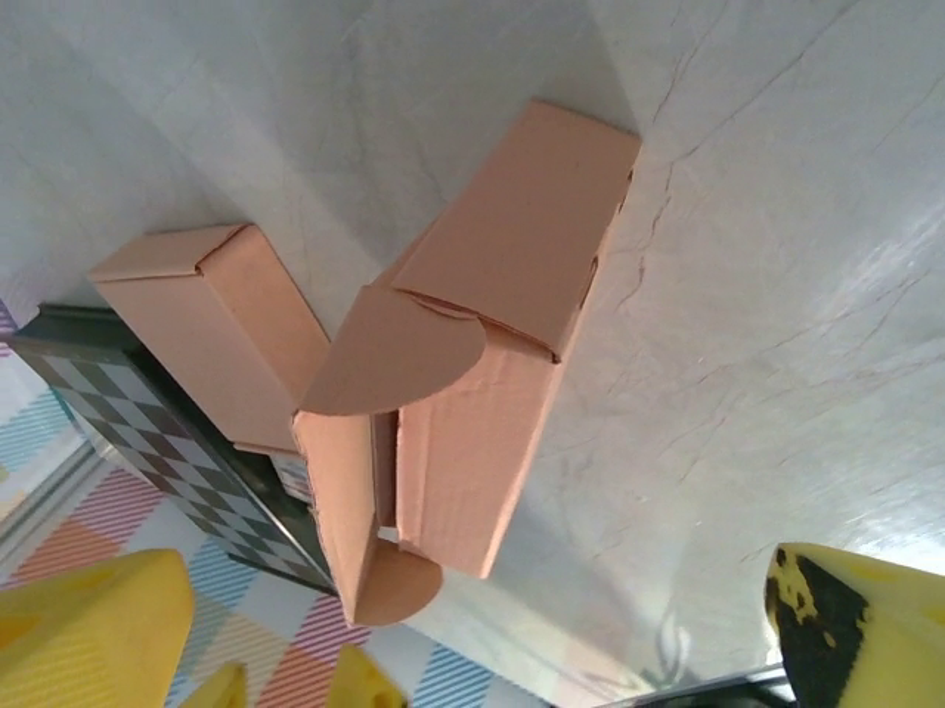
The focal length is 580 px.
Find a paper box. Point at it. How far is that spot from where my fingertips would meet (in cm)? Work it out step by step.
Where the fingertips would meet: at (475, 574), depth ≈ 9.3 cm
Paper box: at (473, 398), depth ≈ 14.9 cm
Forward = object depth - fingertip depth = 14.9 - 9.3 = 5.6 cm
Right of the fingertips ≈ 0.0 cm
Down from the fingertips ≈ -2.4 cm
Distance = √(forward² + right² + down²) = √(5.6² + 0.0² + (-2.4)²) = 6.1 cm
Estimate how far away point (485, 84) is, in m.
0.20
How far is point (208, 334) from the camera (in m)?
0.32
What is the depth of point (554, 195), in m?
0.16
